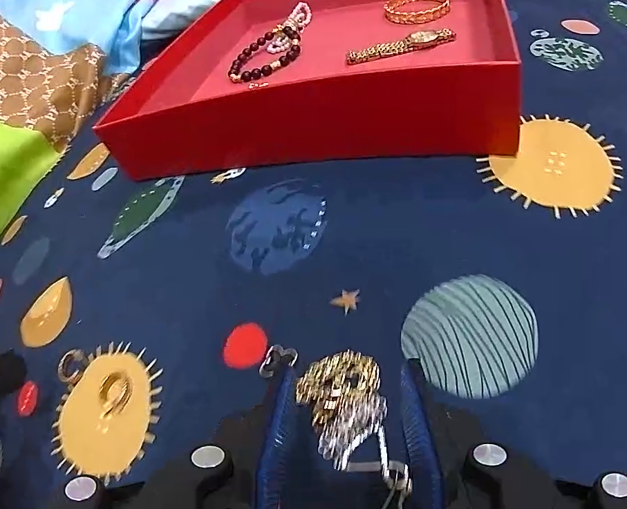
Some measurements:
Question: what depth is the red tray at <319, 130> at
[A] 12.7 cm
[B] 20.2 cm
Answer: B

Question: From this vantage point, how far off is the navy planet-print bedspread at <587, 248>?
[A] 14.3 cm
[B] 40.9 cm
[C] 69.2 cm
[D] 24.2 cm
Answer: A

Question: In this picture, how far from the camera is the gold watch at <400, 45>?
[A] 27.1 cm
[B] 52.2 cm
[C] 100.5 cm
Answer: A

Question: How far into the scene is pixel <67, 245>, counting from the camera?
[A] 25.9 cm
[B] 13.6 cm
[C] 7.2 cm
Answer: A

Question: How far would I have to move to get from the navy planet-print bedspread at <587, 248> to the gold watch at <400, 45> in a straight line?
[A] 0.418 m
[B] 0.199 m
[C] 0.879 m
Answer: B

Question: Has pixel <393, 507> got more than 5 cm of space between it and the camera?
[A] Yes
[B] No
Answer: A

